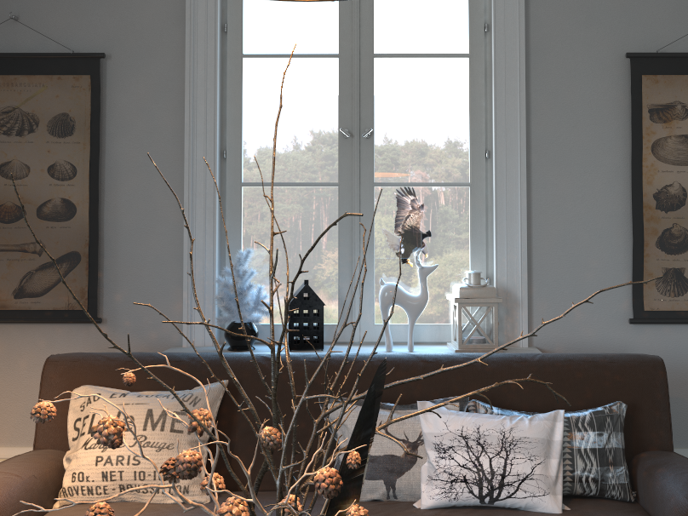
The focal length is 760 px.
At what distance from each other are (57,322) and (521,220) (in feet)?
6.53

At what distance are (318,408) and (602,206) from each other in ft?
4.83

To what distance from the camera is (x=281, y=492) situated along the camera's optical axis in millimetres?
1111

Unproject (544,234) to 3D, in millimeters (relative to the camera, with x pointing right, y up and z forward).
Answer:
(840, 98, 3126)

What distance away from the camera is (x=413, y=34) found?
3.19 m

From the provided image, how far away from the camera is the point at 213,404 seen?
98.9 inches

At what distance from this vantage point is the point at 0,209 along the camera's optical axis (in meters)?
3.25

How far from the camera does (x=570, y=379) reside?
254cm

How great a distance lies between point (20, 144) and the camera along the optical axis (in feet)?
10.6

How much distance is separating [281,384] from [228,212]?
3.13 feet

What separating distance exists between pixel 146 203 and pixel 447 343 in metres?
1.40

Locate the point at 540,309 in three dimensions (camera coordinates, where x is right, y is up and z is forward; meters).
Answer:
(0.82, -0.22, 3.14)

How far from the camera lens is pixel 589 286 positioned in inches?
123

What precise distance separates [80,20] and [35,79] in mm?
316

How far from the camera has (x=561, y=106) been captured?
3.11 m

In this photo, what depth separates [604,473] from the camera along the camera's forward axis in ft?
7.59

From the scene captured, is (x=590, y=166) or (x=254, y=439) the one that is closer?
(x=254, y=439)

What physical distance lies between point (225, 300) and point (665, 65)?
2.03m

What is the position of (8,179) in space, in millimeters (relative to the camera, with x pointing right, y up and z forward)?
(-1405, 331, 3242)

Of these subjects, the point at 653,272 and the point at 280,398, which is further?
the point at 653,272

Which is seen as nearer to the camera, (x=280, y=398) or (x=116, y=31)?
(x=280, y=398)
